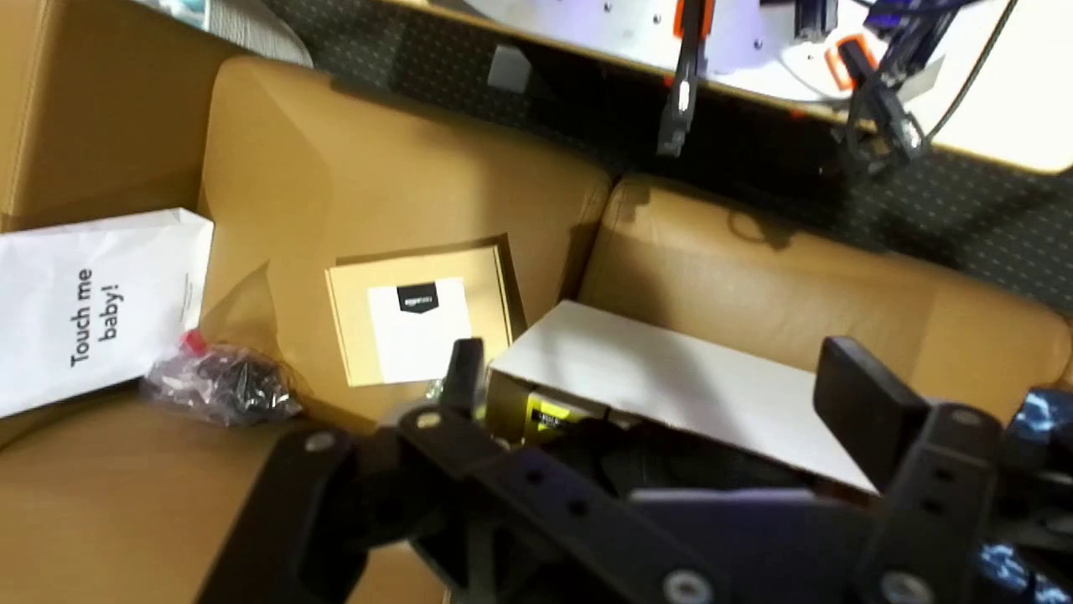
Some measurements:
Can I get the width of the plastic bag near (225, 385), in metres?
Roughly 0.112 metres.
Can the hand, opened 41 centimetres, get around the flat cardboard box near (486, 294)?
Yes
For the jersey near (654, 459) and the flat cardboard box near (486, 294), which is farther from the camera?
The farther one is the flat cardboard box.
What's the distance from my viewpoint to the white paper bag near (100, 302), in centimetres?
It's roughly 78.3 centimetres from the lens.
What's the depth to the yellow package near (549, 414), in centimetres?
Looks like 76.5 centimetres.
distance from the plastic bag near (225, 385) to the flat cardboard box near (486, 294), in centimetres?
About 40.5 centimetres, straight-line.
